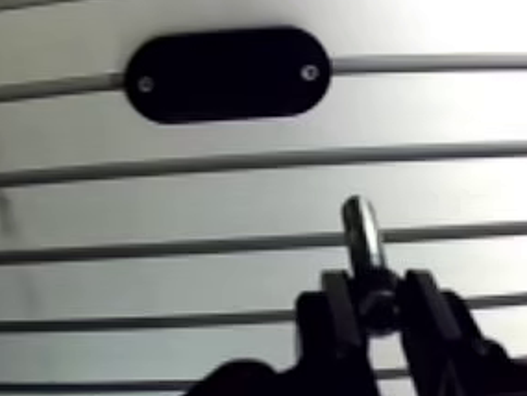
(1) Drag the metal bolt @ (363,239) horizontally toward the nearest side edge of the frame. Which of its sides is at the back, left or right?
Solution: left
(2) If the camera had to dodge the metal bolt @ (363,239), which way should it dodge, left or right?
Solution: left
